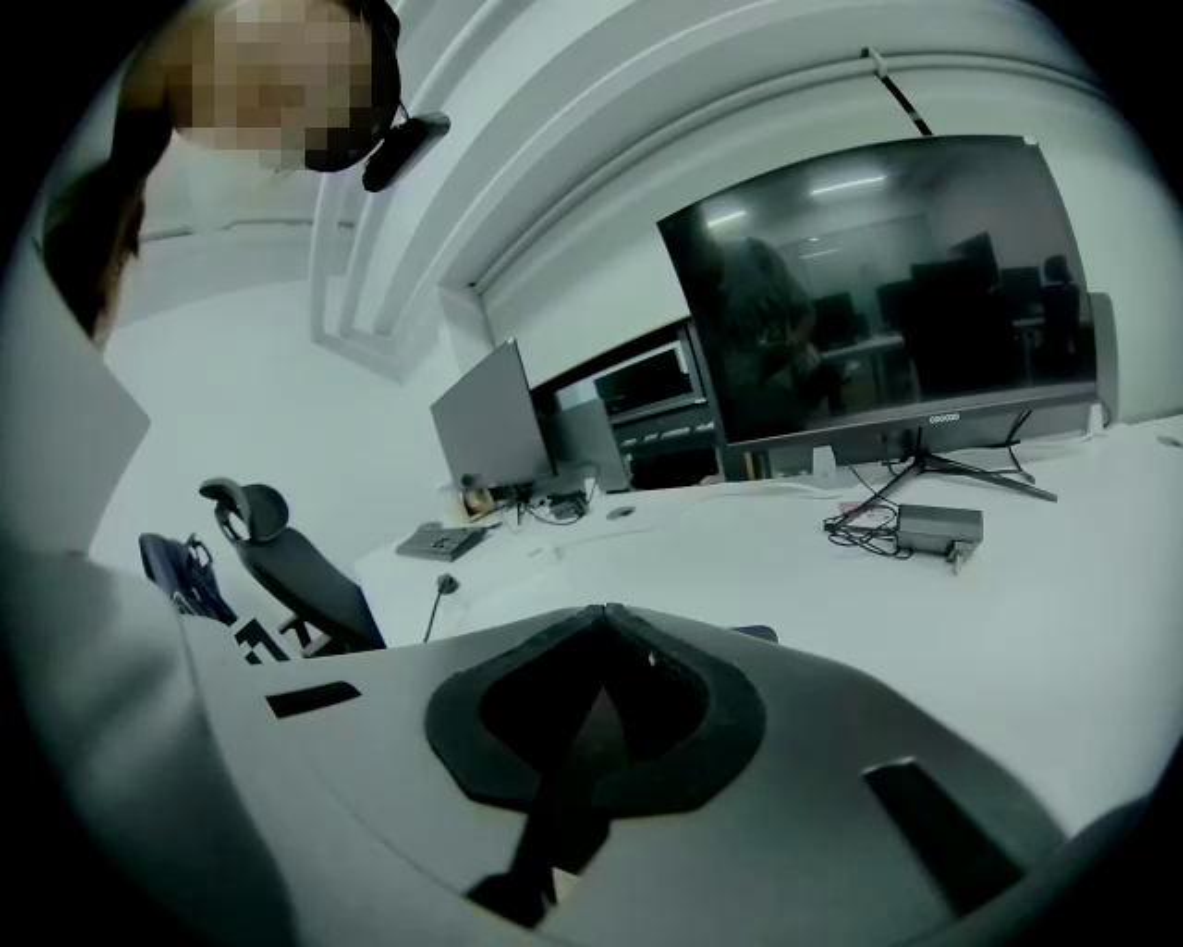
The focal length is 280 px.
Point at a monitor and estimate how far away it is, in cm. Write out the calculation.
Pixel: (487, 422)
Endpoints: (471, 370), (506, 485)
Size in the image = sqrt((506 - 471)^2 + (485 - 370)^2) = 120 px
Actual size: about 35.5 cm
Depth = focal length * actual size / size in the image = 280 * 35.5 / 120 = 82.8 cm
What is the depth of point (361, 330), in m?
1.32
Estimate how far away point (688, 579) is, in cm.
31.6
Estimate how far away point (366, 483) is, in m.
1.34
